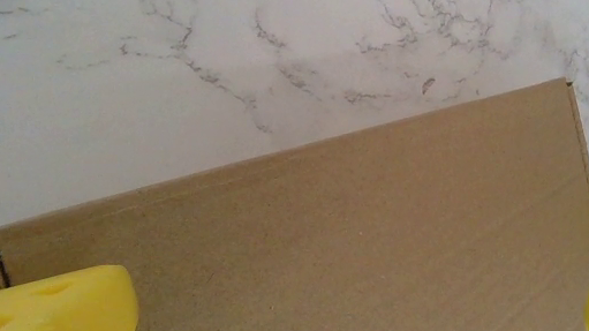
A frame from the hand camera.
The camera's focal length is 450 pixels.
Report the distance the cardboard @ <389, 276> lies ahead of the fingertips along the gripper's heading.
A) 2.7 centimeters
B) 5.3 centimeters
B
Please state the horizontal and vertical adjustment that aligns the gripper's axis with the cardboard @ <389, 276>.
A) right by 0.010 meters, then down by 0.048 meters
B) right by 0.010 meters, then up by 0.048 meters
A
